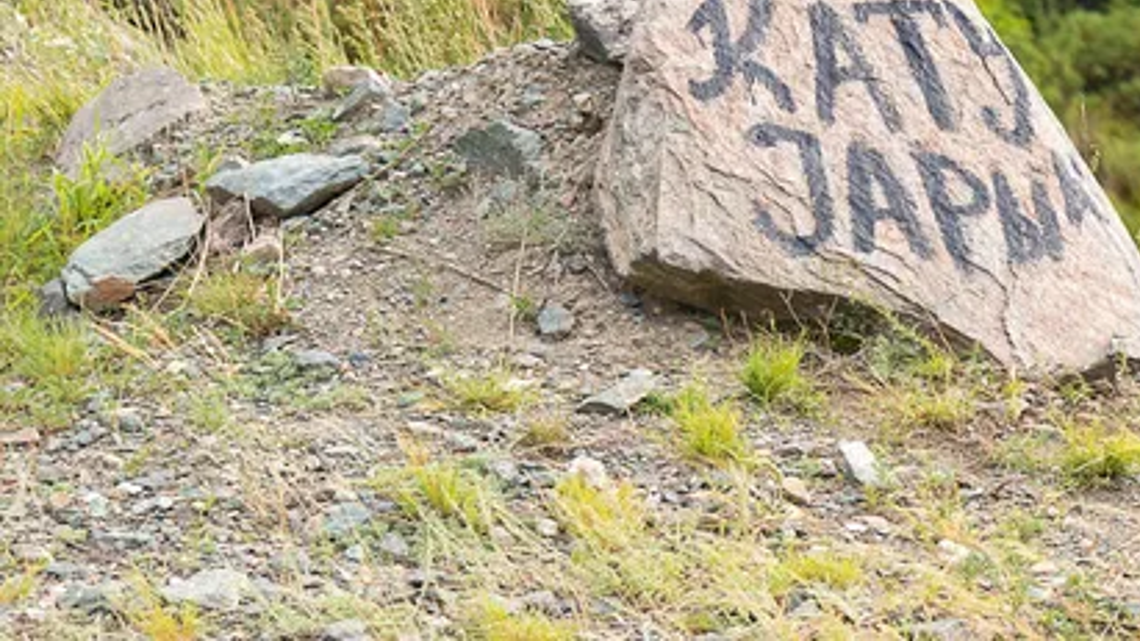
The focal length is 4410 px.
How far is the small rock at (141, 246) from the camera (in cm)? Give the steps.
Endpoints: (65, 298), (197, 207)
Actual span: about 34.6 cm
Span in the image = sqrt((197 - 65)^2 + (298 - 207)^2) = 160 px
Depth = focal length * actual span / span in the image = 4410 * 34.6 / 160 = 953.7 cm
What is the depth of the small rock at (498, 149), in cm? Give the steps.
Endpoints: (454, 145), (543, 150)
Actual span: about 20.4 cm
Span in the image = sqrt((543 - 454)^2 + (150 - 145)^2) = 89 px
Depth = focal length * actual span / span in the image = 4410 * 20.4 / 89 = 1010.8 cm
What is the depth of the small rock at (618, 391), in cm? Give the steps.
Endpoints: (585, 410), (651, 371)
Actual span: about 15.1 cm
Span in the image = sqrt((651 - 585)^2 + (410 - 371)^2) = 77 px
Depth = focal length * actual span / span in the image = 4410 * 15.1 / 77 = 864.8 cm
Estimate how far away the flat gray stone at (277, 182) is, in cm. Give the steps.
Endpoints: (214, 199), (369, 163)
Actual span: about 35.8 cm
Span in the image = sqrt((369 - 214)^2 + (199 - 163)^2) = 159 px
Depth = focal length * actual span / span in the image = 4410 * 35.8 / 159 = 992.9 cm
